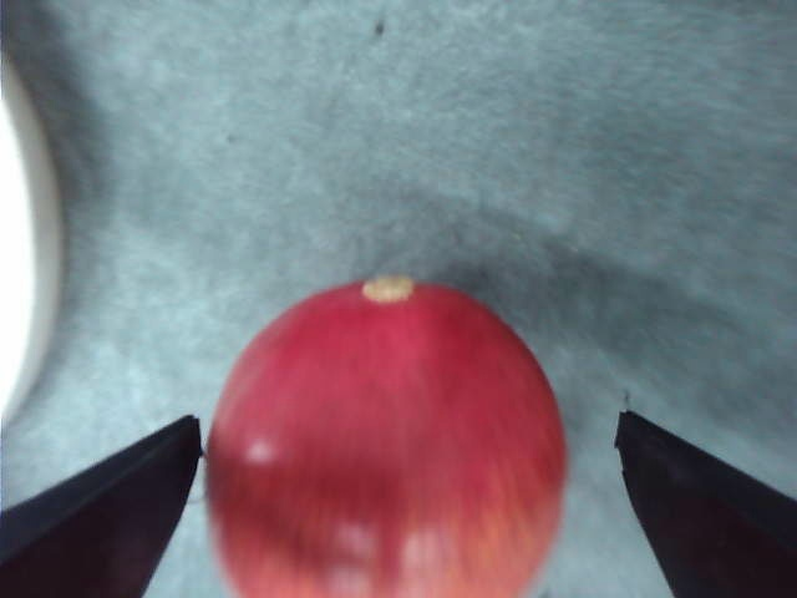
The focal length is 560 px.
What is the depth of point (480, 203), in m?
0.153
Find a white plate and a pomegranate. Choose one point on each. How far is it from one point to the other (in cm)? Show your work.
White plate: at (31, 252), depth: about 17.3 cm
Pomegranate: at (386, 445), depth: about 9.3 cm
Difference in the image plane: about 11.8 cm
Depth difference = 17.3 - 9.3 = 8.0 cm
Straight-line distance = sqrt(difference in the image plane^2 + depth difference^2) = sqrt(11.8^2 + 8.0^2) = 14.3 cm
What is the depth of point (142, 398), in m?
0.198
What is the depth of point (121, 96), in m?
0.183
